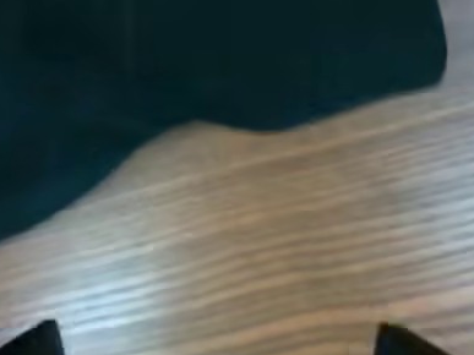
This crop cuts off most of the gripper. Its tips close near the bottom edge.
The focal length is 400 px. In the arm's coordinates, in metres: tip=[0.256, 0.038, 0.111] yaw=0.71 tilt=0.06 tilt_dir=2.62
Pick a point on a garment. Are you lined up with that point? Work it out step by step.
Garment: at (20, 74)
Going straight down, the gripper lands at: (234, 176)
Gap right in the picture ≈ -0.107 m
Gap up in the picture ≈ 0.051 m
Picture right, in the arm's axes = (cos(yaw), sin(yaw)) = (cos(0.71), sin(0.71)) = (0.758, 0.652)
Picture up, in the arm's axes = (-sin(yaw), cos(yaw)) = (-0.652, 0.758)
Move = gap right × picture right + gap up × picture up = -0.107 × (0.758, 0.652) + 0.051 × (-0.652, 0.758) = (-0.114, -0.031) m
New position = tip + move = (0.256, 0.038) + (-0.114, -0.031) = (0.142, 0.007) m
Distance to move = √((-0.114)² + (-0.031)²) = 0.118 m
Lined up (within 0.02 m)? 0.118 ≥ 0.02, so no
